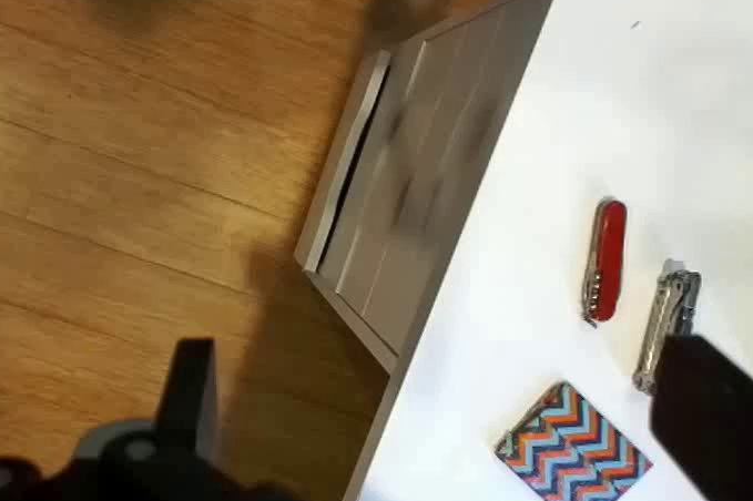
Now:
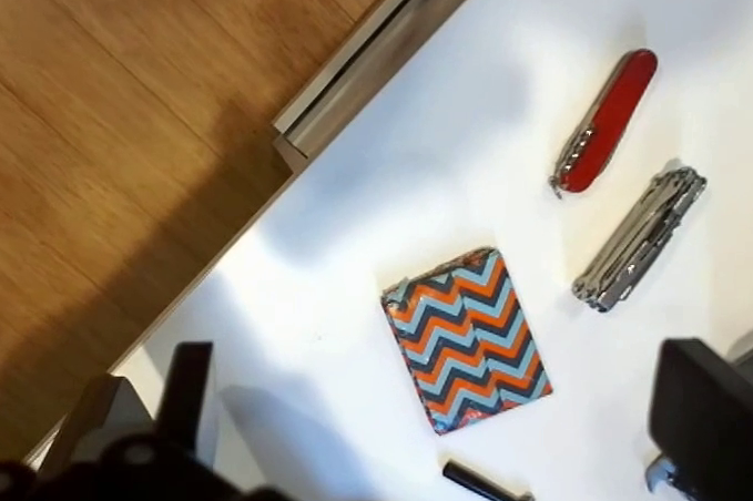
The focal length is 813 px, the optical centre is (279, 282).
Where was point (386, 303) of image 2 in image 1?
[502, 457]
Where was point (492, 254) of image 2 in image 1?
[564, 387]
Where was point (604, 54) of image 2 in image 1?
[582, 213]
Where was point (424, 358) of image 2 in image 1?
[547, 484]
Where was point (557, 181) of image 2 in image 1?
[588, 316]
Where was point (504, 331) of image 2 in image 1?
[597, 439]
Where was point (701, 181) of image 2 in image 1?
[696, 275]
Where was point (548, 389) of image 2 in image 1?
[648, 464]
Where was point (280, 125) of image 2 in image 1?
[306, 260]
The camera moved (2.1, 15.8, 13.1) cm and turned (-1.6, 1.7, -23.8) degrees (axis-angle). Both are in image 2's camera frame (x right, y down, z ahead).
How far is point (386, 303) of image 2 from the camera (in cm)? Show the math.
Same point in image 1: (502, 457)
Lens distortion: small
Without the rotation = (502, 457) rotated by (1.6, -1.7, 23.8) degrees = (392, 502)
Parallax in y = 502 - 303 = 199 px
Pixels from centre = 502 - 282 = 220 px
Depth = (focal length × move down - pixels from centre × move ahead) / parallax = (813 × 15.8 - 220 × 13.1) / 199 = (12845.4 - 2882) / 199 = 9963.4 / 199 = 50.1 cm
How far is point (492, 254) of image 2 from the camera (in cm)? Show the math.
Same point in image 1: (564, 387)
Lens distortion: small
Without the rotation = (564, 387) rotated by (1.6, -1.7, 23.8) degrees = (476, 463)
Parallax in y = 463 - 254 = 209 px
Pixels from centre = 463 - 282 = 181 px
Depth = (focal length × move down - pixels from centre × move ahead) / parallax = (813 × 15.8 - 181 × 13.1) / 209 = (12845.4 - 2371.1) / 209 = 10474.3 / 209 = 50.1 cm
